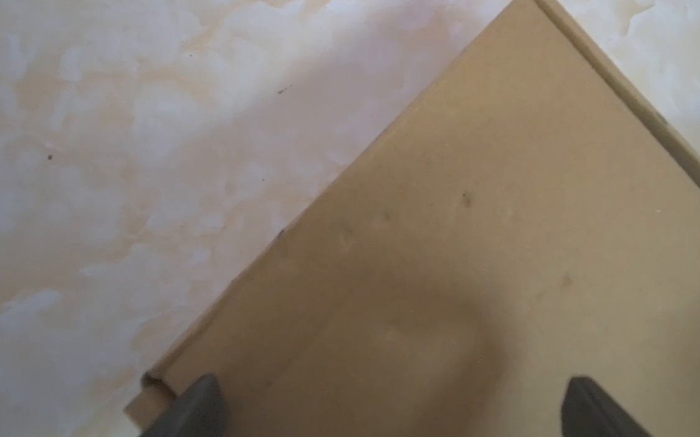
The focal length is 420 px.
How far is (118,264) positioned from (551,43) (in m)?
0.158

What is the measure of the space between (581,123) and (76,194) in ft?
0.548

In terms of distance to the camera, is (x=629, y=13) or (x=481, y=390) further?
(x=629, y=13)

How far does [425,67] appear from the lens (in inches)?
6.62

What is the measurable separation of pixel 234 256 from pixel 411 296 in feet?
0.240

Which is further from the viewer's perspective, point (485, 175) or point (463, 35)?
point (463, 35)

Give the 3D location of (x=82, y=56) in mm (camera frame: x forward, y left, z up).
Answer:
(154, 95, 55)

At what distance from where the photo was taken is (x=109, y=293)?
0.500ft

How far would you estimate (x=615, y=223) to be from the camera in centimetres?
11.7

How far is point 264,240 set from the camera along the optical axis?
0.520 ft

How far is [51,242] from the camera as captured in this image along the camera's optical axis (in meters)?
0.151

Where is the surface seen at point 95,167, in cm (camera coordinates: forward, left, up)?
(15.3, 8.7, 1.8)

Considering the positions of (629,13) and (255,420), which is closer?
(255,420)

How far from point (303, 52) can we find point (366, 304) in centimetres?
10.0

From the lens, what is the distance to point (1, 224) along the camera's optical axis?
150 millimetres

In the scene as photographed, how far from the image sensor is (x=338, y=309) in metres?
0.110

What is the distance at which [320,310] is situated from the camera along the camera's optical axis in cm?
11.0
